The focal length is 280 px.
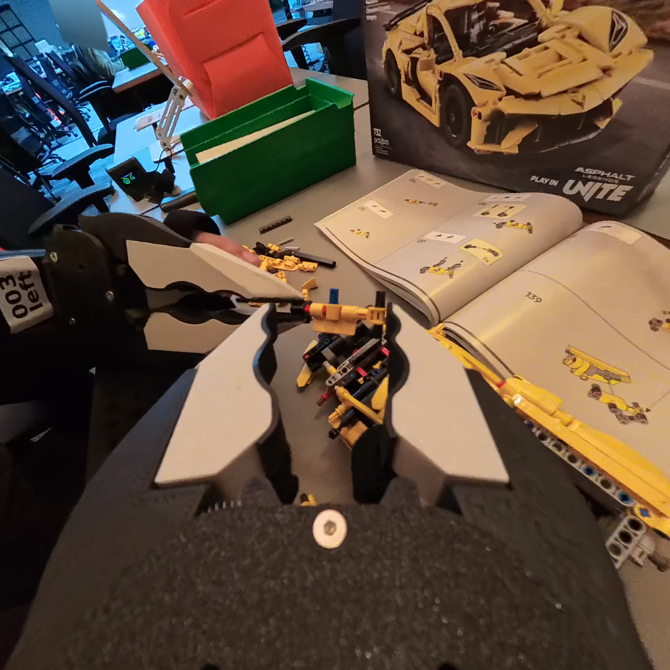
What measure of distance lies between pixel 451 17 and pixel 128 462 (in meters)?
0.479

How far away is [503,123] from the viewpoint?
1.069ft

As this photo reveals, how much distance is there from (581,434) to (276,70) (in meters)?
1.103

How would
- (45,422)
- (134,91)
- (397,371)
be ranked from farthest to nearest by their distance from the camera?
1. (134,91)
2. (45,422)
3. (397,371)

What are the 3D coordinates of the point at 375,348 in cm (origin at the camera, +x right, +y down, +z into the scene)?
(3.6, 1.2, 24.7)

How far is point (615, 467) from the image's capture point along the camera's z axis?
14.6 centimetres

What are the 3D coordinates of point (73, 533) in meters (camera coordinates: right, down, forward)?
(-0.049, 0.037, 0.053)

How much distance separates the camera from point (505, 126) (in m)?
0.326

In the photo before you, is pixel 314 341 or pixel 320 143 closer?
pixel 314 341

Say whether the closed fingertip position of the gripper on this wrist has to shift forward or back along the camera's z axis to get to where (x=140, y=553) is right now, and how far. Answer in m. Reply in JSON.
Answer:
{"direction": "back", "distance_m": 0.102}

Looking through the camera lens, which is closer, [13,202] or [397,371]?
[397,371]

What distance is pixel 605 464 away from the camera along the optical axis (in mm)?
148

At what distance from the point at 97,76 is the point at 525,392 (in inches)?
162.29

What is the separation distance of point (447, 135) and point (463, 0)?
12.1 centimetres

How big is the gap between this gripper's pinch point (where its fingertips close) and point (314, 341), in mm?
135

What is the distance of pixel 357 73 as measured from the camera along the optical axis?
40.70 inches

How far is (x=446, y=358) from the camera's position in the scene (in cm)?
9.6

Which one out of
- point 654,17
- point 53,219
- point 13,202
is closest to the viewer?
point 654,17

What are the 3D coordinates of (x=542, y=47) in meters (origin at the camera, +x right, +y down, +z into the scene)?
(0.197, -0.272, 0.266)

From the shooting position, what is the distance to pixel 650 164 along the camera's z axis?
25.7cm

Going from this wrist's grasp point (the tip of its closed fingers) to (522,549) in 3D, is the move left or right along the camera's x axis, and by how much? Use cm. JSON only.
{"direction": "right", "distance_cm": 3.4}

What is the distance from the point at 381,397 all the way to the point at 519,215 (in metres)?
0.255

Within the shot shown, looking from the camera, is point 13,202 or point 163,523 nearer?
point 163,523

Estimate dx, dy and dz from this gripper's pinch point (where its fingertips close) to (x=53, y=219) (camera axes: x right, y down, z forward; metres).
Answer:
(-0.710, -0.277, 0.559)

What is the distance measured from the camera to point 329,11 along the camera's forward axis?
2.595 m

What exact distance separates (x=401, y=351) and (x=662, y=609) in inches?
8.08

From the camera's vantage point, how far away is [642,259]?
0.240 m
